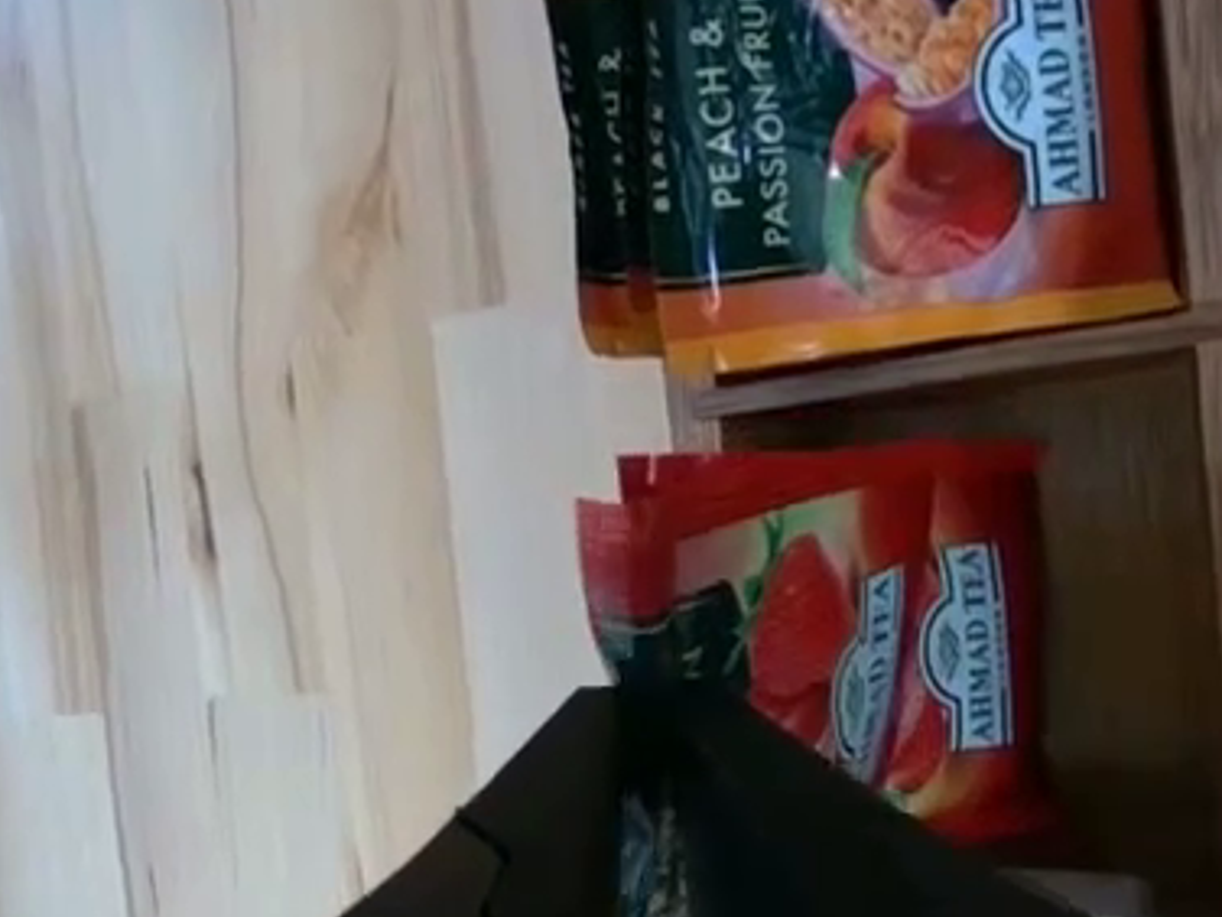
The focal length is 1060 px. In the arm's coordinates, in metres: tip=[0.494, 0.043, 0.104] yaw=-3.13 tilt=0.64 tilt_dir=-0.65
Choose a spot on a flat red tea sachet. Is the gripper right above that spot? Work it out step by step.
Flat red tea sachet: at (859, 658)
Going straight down, the gripper lands at: (891, 667)
Offset right in the picture ≈ 0.009 m (as if seen from straight overhead; perspective puts the point's pixel left of the landing spot)
Offset up in the picture ≈ 0.006 m
Picture right, in the arm's axes = (cos(yaw), sin(yaw)) = (cos(-3.13), sin(-3.13)) = (-1.000, -0.012)
Picture up, in the arm's axes = (-sin(yaw), cos(yaw)) = (0.012, -1.000)
Move = offset right × picture right + offset up × picture up = 0.009 × (-1.000, -0.012) + 0.006 × (0.012, -1.000) = (-0.009, -0.006) m
Goal = tip + move = (0.494, 0.043) + (-0.009, -0.006) = (0.485, 0.037) m
Distance to move = √((-0.009)² + (-0.006)²) = 0.011 m
Lined up (within 0.02 m)? 0.011 < 0.02, so yes
